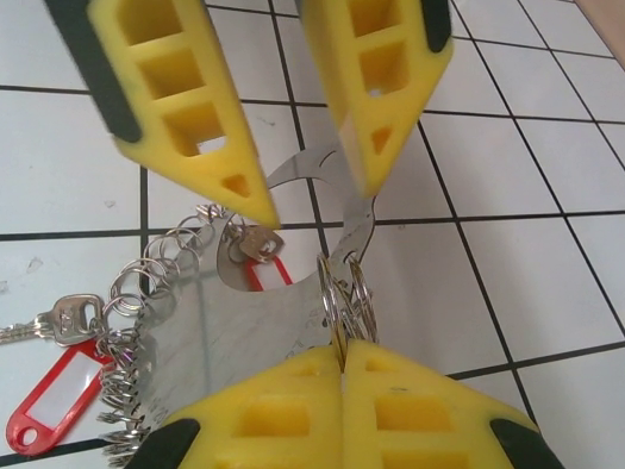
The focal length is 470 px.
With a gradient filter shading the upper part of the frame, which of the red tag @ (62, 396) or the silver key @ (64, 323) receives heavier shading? The silver key.
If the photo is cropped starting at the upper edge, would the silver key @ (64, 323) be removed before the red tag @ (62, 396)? Yes.
